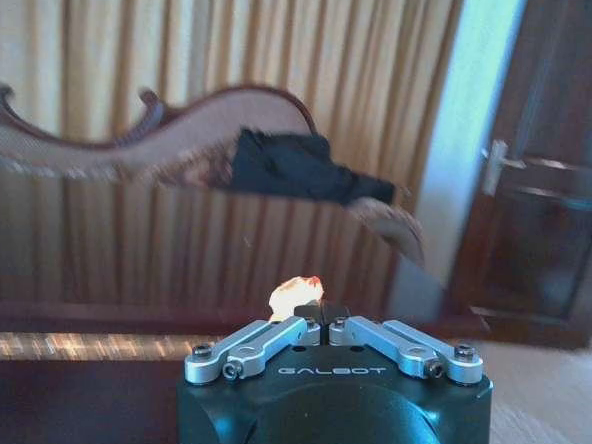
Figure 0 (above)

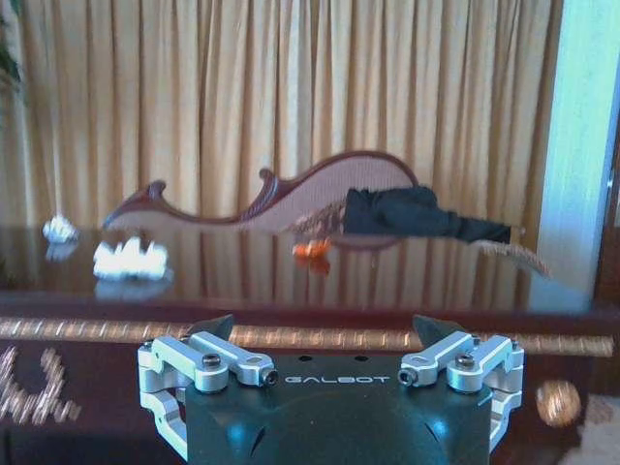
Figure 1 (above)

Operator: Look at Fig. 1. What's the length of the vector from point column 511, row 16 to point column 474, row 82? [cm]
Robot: About 44 cm
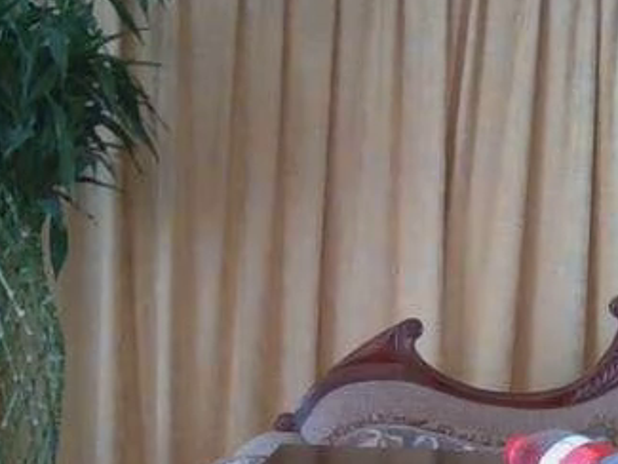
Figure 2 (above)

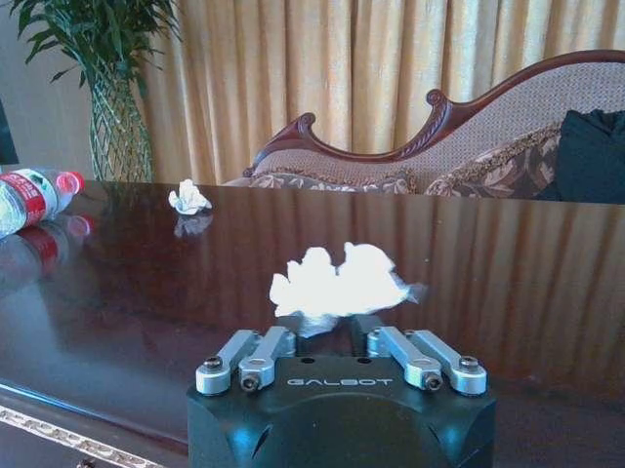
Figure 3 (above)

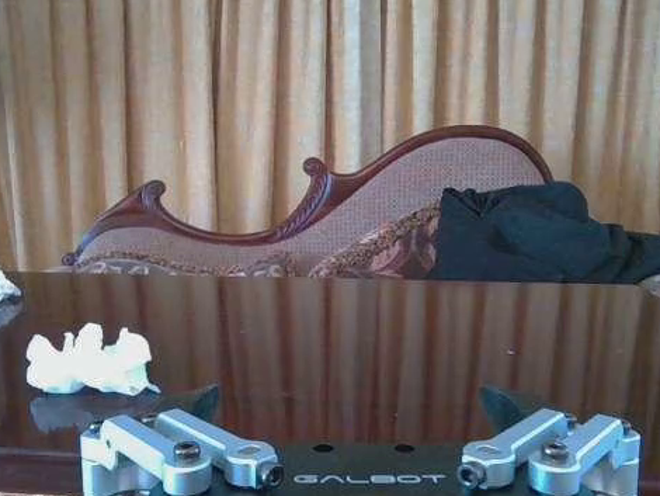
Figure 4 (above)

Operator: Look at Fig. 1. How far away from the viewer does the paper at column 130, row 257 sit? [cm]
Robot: About 43 cm
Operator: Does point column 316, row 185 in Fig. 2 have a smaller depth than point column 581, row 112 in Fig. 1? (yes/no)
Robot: No
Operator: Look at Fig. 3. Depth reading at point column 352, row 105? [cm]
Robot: About 212 cm
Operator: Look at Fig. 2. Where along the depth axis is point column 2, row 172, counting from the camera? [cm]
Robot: About 187 cm
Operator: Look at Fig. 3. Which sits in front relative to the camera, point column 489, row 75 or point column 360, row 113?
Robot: Point column 489, row 75
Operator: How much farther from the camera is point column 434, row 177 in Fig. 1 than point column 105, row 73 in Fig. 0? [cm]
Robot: 36 cm
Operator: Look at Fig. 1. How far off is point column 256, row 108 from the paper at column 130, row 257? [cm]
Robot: About 211 cm
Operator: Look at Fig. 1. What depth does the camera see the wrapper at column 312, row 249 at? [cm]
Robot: About 57 cm
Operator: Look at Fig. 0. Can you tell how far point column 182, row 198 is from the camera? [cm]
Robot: About 62 cm
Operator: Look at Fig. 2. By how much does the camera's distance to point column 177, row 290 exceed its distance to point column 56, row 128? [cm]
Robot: About 66 cm
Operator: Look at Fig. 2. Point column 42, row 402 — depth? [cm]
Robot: About 189 cm
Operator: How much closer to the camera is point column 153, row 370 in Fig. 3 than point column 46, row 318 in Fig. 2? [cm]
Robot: 173 cm
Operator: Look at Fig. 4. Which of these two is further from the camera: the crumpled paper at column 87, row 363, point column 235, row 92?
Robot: Point column 235, row 92
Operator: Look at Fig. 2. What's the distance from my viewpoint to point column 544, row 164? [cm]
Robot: About 238 cm
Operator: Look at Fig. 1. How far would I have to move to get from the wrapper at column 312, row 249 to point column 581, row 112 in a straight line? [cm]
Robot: About 188 cm
